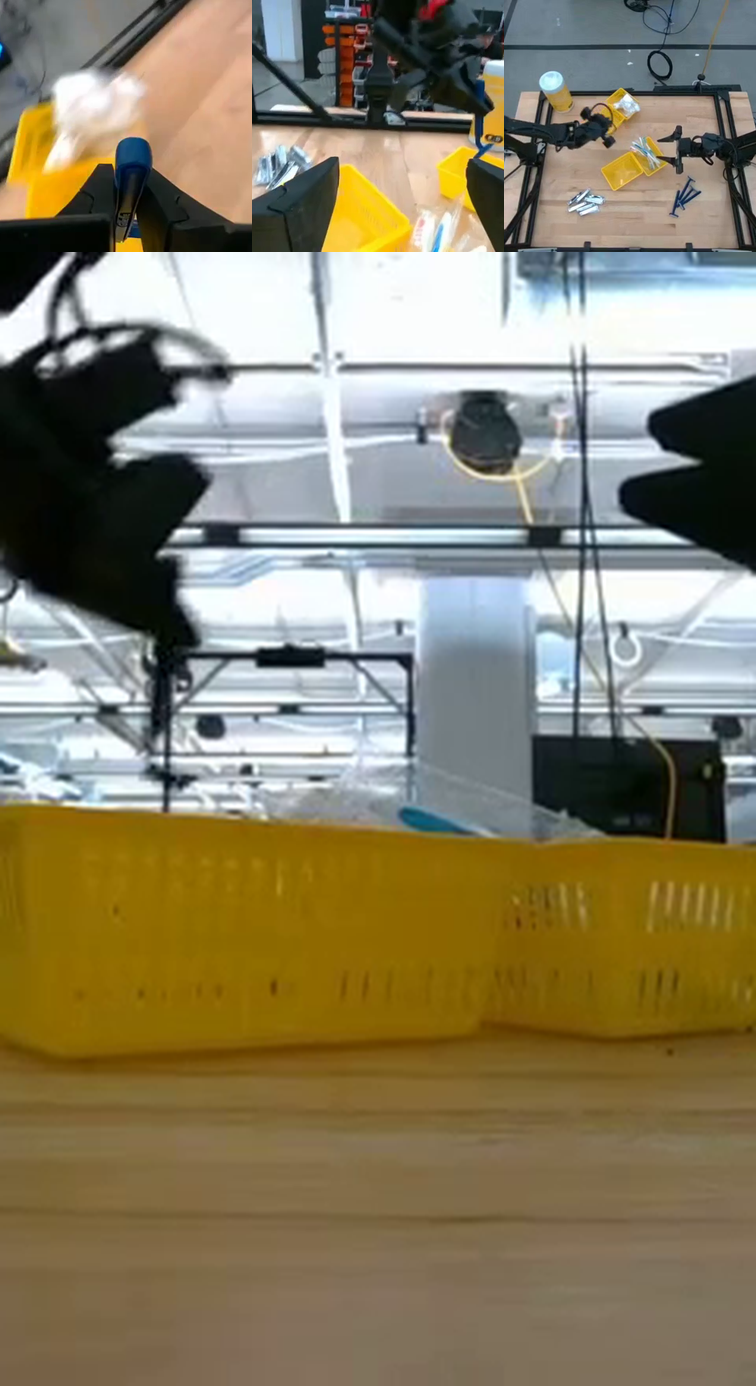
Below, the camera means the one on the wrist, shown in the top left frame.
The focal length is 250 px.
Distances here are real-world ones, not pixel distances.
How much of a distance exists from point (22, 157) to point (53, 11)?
9.550 ft

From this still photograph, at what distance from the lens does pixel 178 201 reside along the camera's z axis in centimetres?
7.1

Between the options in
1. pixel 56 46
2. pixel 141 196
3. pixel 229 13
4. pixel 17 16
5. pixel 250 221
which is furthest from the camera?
pixel 17 16

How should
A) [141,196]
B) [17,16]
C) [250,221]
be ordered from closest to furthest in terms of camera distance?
[141,196] → [250,221] → [17,16]

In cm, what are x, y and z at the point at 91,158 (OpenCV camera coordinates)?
(-3.8, 3.5, 26.9)

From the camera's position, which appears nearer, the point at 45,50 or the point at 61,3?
the point at 45,50

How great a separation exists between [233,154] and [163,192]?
24.3cm

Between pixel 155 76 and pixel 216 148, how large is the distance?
0.158 m

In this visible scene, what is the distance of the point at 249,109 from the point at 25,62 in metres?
2.246

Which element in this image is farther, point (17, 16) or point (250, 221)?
point (17, 16)

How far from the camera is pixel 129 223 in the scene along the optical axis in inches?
3.49

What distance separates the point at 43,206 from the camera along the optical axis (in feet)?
0.835

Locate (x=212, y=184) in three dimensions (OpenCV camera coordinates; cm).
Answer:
(9.1, 6.2, 27.5)

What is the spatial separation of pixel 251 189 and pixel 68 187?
0.188m

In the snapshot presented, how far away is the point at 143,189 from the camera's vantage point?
7.9 cm

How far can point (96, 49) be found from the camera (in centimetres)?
206.6

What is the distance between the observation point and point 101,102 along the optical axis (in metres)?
0.245

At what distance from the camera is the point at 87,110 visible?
0.242 meters

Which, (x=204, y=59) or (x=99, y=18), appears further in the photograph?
(x=99, y=18)

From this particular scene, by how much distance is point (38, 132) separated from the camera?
0.342 metres

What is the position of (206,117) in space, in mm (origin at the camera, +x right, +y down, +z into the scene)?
(103, -11, 333)

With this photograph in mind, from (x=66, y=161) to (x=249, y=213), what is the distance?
183 mm

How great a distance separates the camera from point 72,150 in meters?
0.248
